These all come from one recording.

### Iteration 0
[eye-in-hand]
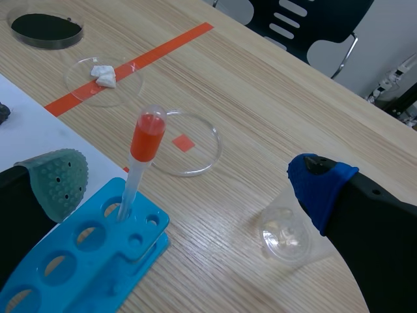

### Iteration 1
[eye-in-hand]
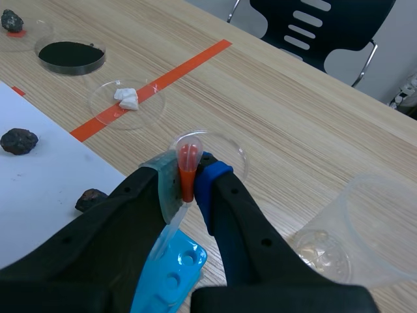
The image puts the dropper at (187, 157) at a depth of 98 millimetres.
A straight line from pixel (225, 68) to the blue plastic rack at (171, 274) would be 336 millimetres long.

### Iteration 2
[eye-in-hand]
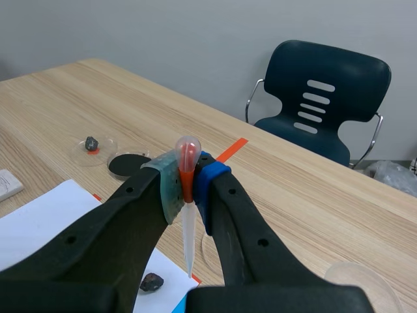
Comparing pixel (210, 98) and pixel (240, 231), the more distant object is pixel (210, 98).
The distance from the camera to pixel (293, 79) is 1023 millimetres.
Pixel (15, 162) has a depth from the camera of 478 millimetres.
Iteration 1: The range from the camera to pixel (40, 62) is 337 millimetres.
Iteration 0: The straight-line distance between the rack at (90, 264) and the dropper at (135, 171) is 65 millimetres.
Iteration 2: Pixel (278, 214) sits 432 millimetres from the camera.
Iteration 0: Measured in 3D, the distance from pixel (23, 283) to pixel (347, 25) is 1022 millimetres.
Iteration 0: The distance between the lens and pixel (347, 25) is 837 millimetres.
